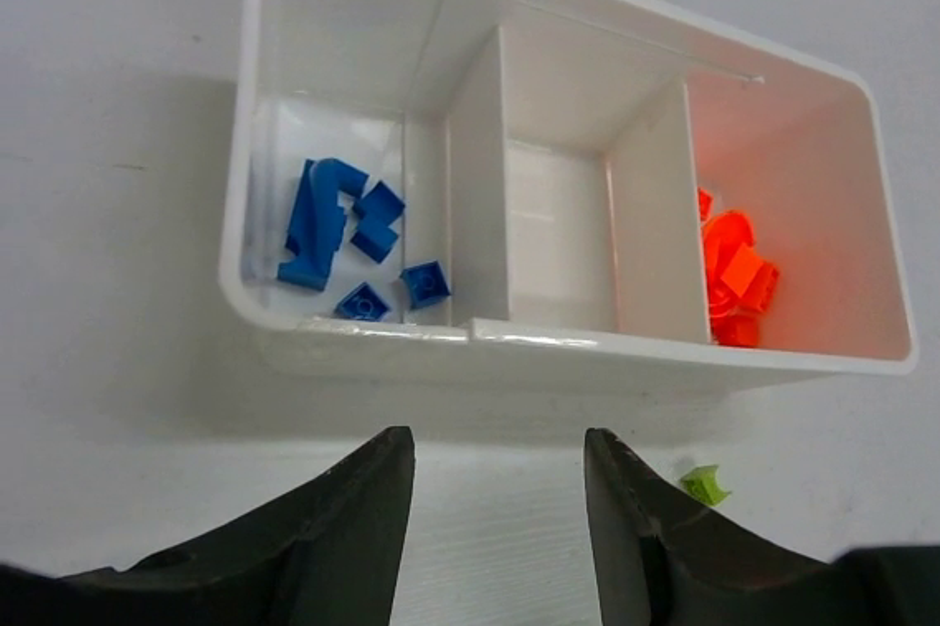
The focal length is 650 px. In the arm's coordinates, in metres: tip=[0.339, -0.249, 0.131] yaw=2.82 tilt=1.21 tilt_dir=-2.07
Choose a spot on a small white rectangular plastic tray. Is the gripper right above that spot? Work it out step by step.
Small white rectangular plastic tray: at (549, 113)
Going straight down, the gripper lands at: (388, 491)
Offset right in the image ≈ 0.056 m
Offset up in the image ≈ 0.173 m
Image right, in the arm's axes = (cos(yaw), sin(yaw)) = (cos(2.82), sin(2.82)) = (-0.949, 0.316)
Image up, in the arm's axes = (-sin(yaw), cos(yaw)) = (-0.316, -0.949)
Move = offset right × image right + offset up × image up = 0.056 × (-0.949, 0.316) + 0.173 × (-0.316, -0.949) = (-0.108, -0.146) m
Target = tip + move = (0.339, -0.249) + (-0.108, -0.146) = (0.231, -0.395) m
Distance to move = √((-0.108)² + (-0.146)²) = 0.182 m
Lined up (within 0.02 m)? 0.182 ≥ 0.02, so no
